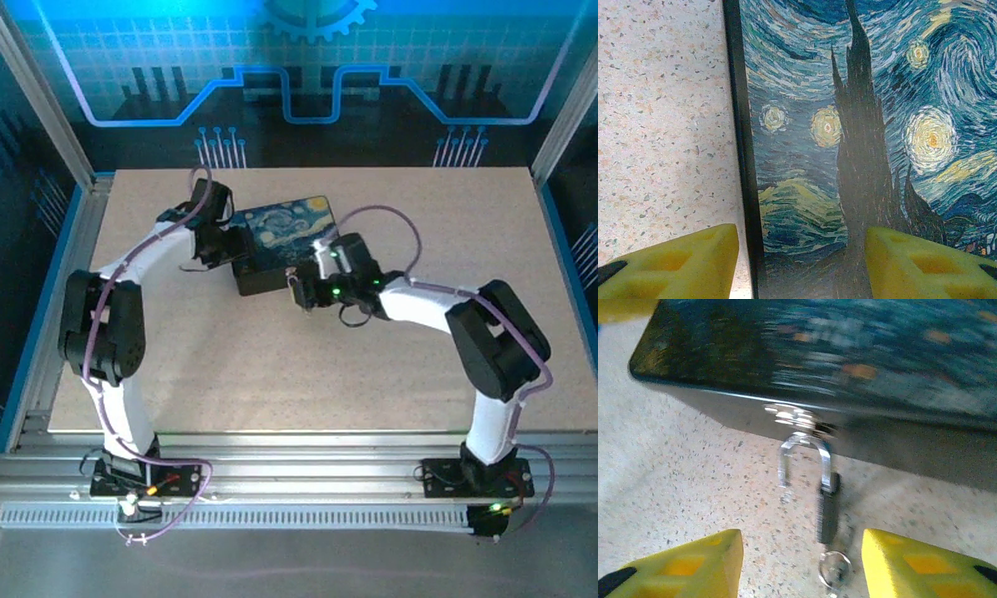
For the fingertips to be even with the key at (x=835, y=568), the arm must advance 32 millimetres.
The side-to-side move that centers the gripper on the padlock at (x=827, y=514) is 13 millimetres to the right.
Relative to the end effector, the shackle at (x=827, y=466) falls on the right.
To point right at the key at (x=835, y=568), I need to shift 21 millimetres to the right and 56 millimetres down.
Seen from the wrist camera, the hasp at (x=794, y=416) is offset from the fingertips by 3 millimetres to the left.
